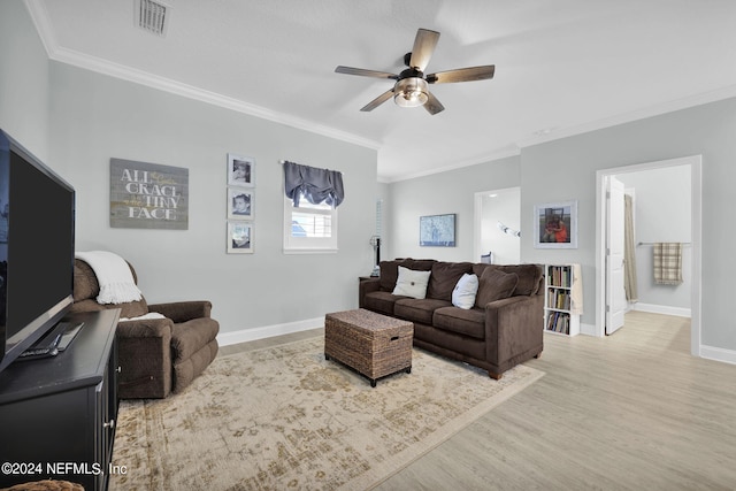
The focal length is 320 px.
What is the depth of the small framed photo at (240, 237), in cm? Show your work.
Edge pixels: (240, 220), (240, 253)
True size ≈ 37.5 cm
Size in pixels = 253 − 220 = 33 px
Distance = focal length × true size / size in pixels = 320 × 37.5 / 33 = 363.6 cm
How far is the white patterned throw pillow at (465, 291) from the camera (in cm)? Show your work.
Edge pixels: (467, 273), (467, 310)
True size ≈ 38.0 cm
Size in pixels = 310 − 273 = 37 px
Distance = focal length × true size / size in pixels = 320 × 38.0 / 37 = 328.6 cm
